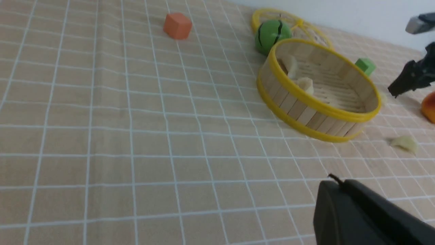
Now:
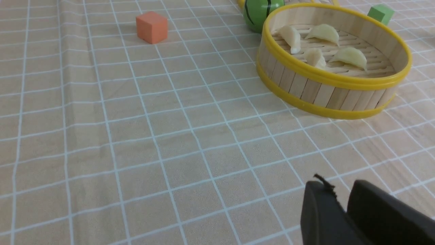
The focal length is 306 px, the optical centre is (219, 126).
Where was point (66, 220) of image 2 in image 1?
[85, 157]
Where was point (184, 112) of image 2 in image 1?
[191, 100]
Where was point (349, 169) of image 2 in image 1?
[314, 177]
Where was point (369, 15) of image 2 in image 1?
[356, 64]
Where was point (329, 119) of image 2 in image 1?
[306, 136]
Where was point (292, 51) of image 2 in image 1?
[288, 75]
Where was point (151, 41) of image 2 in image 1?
[174, 37]
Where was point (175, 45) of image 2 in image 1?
[193, 45]
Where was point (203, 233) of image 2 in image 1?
[192, 193]
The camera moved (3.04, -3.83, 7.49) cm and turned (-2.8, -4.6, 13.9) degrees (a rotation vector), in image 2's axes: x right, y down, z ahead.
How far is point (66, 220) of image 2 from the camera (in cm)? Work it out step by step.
In image 1: (85, 157)
Lens distortion: small
With the camera's turn undone = (85, 157) rotated by (2.8, 4.6, -13.9) degrees = (123, 169)
Disparity in x = 123 - 66 = 57 px
Pixels from centre = 123 - 219 = -96 px
Depth = (focal length · move right - pixels from centre · move ahead) / disparity = (306 · 3.04 - (-96) · 7.49) / 57 = (930.24 - (-719.04)) / 57 = 1649.28 / 57 = 28.9 cm
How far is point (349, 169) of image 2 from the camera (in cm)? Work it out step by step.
In image 1: (314, 177)
Lens distortion: small
With the camera's turn undone = (314, 177) rotated by (2.8, 4.6, -13.9) degrees = (349, 135)
Disparity in y = 135 - 169 = -34 px
Pixels from centre = 135 - 126 = 9 px
Depth = (focal length · move down - pixels from centre · move ahead) / disparity = (306 · (-3.83) - 9 · 7.49) / (-34) = (-1171.98 - 67.41) / (-34) = -1239.39 / (-34) = 36.5 cm
